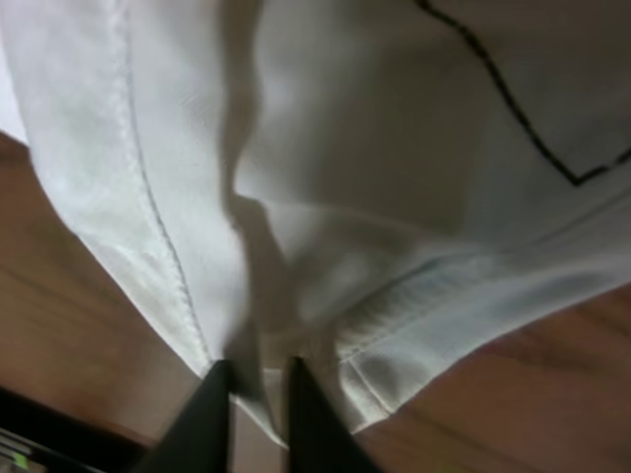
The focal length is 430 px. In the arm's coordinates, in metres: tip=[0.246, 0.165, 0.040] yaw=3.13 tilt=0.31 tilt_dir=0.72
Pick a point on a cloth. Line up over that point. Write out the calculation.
Cloth: at (356, 178)
Spot straight below the gripper: (299, 247)
Error right in the image ≈ 0.014 m
Error up in the image ≈ 0.032 m
Image right, in the arm's axes = (cos(yaw), sin(yaw)) = (cos(3.13), sin(3.13)) = (-1.000, 0.012)
Image up, in the arm's axes = (-sin(yaw), cos(yaw)) = (-0.012, -1.000)
Move = error right × image right + error up × image up = 0.014 × (-1.000, 0.012) + 0.032 × (-0.012, -1.000) = (-0.014, -0.032) m
Target = tip + move = (0.246, 0.165) + (-0.014, -0.032) = (0.232, 0.133) m
Distance to move = √((-0.014)² + (-0.032)²) = 0.035 m
Lined up already (within 0.02 m)? 0.035 ≥ 0.02, so no
